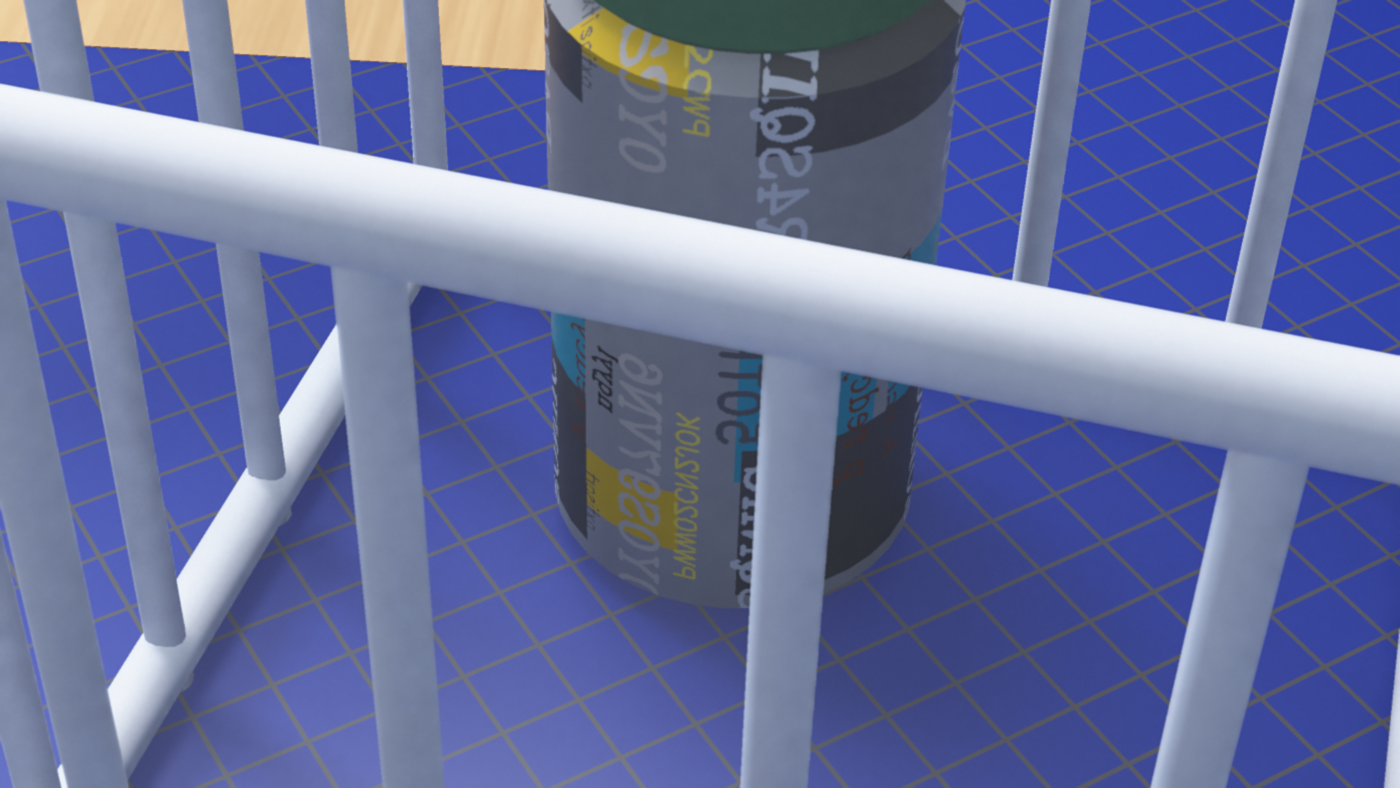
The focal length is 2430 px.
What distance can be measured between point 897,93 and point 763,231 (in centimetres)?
3.2

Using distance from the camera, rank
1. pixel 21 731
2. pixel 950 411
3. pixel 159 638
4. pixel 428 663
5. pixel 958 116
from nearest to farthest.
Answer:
1. pixel 428 663
2. pixel 21 731
3. pixel 159 638
4. pixel 950 411
5. pixel 958 116

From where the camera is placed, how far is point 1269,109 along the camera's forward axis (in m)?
0.608

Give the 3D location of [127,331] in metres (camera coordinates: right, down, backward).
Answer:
(-0.094, -0.010, -0.400)

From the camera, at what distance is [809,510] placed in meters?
0.247

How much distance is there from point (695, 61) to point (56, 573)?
14.7 cm

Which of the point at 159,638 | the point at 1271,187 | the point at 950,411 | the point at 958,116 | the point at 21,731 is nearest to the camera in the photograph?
the point at 21,731

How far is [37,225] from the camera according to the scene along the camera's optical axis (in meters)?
0.562

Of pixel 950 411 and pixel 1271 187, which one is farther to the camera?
pixel 950 411

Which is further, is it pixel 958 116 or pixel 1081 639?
pixel 958 116

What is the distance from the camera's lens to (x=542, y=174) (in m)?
0.581

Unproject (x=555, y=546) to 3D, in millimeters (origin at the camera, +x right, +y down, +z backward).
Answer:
(-29, 31, -488)

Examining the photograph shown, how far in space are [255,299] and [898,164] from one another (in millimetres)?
125

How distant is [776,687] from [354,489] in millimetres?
51

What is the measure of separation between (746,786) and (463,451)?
238 millimetres

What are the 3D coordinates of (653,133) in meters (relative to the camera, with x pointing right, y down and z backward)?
(-0.008, -0.043, -0.399)

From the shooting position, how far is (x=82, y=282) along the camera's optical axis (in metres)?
0.391

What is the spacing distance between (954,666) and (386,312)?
242 millimetres

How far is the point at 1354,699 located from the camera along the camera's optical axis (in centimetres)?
46.3

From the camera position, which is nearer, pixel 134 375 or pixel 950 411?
pixel 134 375

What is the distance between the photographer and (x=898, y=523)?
18.97 inches

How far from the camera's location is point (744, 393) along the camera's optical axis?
1.416 feet

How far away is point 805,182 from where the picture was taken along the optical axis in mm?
402
